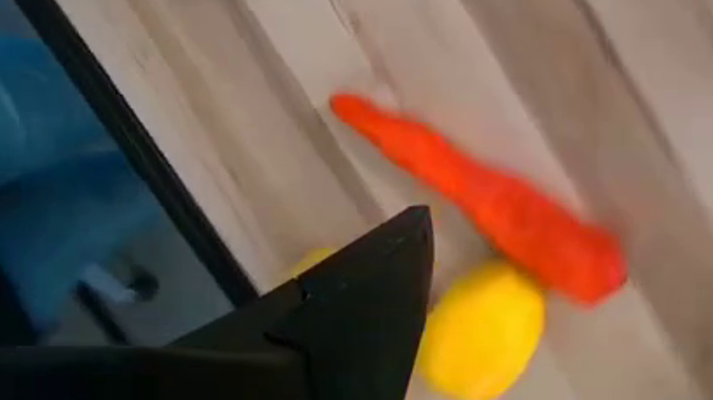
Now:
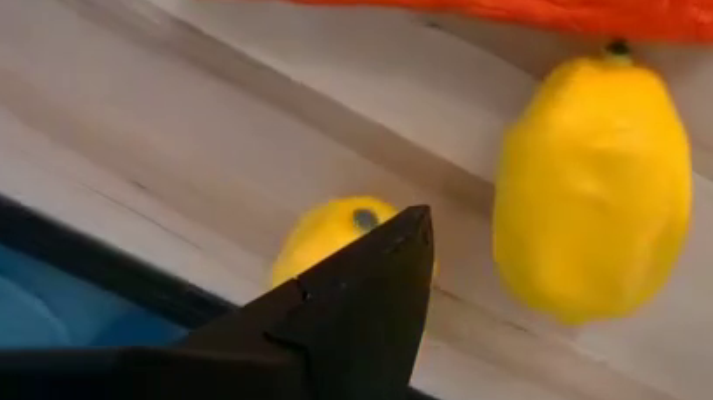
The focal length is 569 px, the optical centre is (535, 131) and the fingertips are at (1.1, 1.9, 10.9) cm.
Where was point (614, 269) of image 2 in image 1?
[470, 382]
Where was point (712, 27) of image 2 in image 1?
[578, 297]
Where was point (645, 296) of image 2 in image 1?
out of view
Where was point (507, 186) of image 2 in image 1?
[440, 309]
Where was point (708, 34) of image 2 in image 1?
[575, 299]
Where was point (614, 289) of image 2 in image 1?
[463, 390]
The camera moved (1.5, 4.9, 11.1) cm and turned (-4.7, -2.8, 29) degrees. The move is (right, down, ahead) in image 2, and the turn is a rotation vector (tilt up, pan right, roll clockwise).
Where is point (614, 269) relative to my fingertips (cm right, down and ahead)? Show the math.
Match in image 1: (470, 382)
Lens distortion: small
Without the rotation = (470, 382) rotated by (4.7, 2.8, -29) degrees = (613, 323)
Disparity in y = 323 − 269 = 54 px
Pixels from centre = 323 − 131 = 192 px
Depth = (focal length × move down − pixels from centre × move ahead) / disparity = (569 × 4.9 − 192 × 11.1) / 54 = (2788.1 − 2131.2) / 54 = 656.9 / 54 = 12.2 cm
Right of the camera = (x − centre x) × depth / focal length = (614 − 535) × 12.2 / 569 = 1.7 cm
Down from the camera = (y − centre y) × depth / focal length = (269 − 131) × 12.2 / 569 = 3.0 cm
Offset = (right, down, depth) − fingertips = (1.7, 3.0, 12.2) − (1.1, 1.9, 10.9) = (0.6, 1.1, 1.3) cm
Would closing now pinch that exact spot? maybe
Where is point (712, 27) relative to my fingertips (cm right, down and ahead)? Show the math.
Match in image 1: (578, 297)
Lens distortion: small
Without the rotation = (578, 297) rotated by (4.7, 2.8, -29) degrees = (667, 203)
Disparity in y = 203 − 27 = 176 px
Pixels from centre = 203 − 131 = 72 px
Depth = (focal length × move down − pixels from centre × move ahead) / disparity = (569 × 4.9 − 72 × 11.1) / 176 = (2788.1 − 799.2) / 176 = 1988.9 / 176 = 11.3 cm
Right of the camera = (x − centre x) × depth / focal length = (712 − 535) × 11.3 / 569 = 3.5 cm
Down from the camera = (y − centre y) × depth / focal length = (27 − 131) × 11.3 / 569 = -2.1 cm
Offset = (right, down, depth) − fingertips = (3.5, -2.1, 11.3) − (1.1, 1.9, 10.9) = (2.4, -4.0, 0.4) cm
Would closing now pinch that exact spot? no
